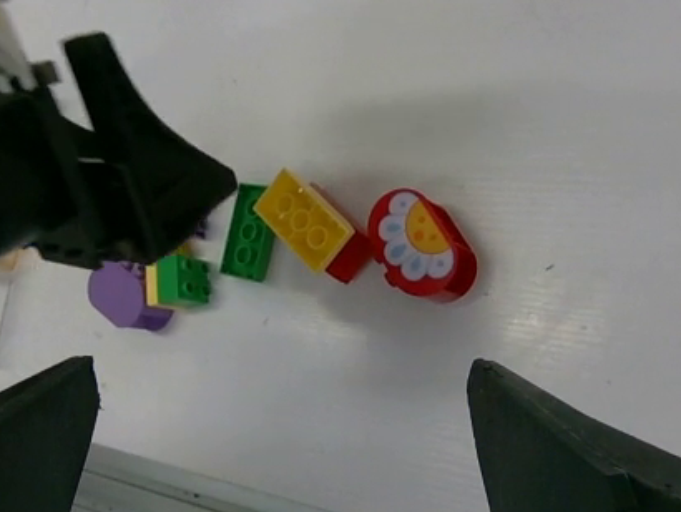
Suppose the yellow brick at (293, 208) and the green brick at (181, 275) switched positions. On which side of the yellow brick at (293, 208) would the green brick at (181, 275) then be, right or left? right
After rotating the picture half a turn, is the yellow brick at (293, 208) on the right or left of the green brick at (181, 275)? left
